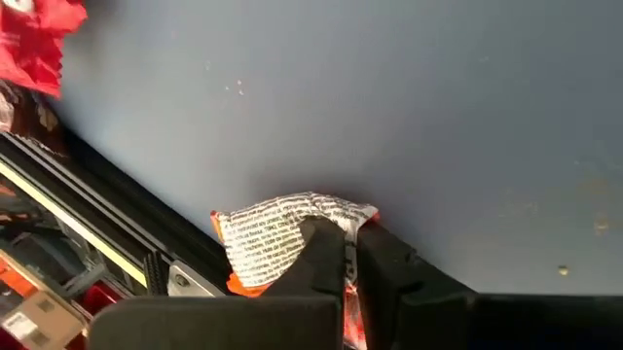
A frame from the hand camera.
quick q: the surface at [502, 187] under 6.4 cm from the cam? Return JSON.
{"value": false}
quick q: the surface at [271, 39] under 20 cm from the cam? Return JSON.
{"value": true}
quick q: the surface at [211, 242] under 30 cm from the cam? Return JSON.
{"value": true}
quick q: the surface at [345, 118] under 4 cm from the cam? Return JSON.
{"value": false}
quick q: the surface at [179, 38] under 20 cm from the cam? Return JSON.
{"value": true}
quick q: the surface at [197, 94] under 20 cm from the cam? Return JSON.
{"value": true}
